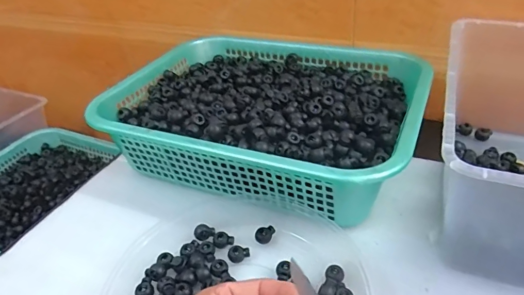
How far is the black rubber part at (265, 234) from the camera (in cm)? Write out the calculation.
Edge pixels: (255, 232), (275, 232)
Physical size ~ 2.2 cm
Apparent size = 275 - 255 = 20 px
Focal length ~ 410 px
Distance = focal length * physical size / apparent size = 410 * 2.2 / 20 = 45.1 cm
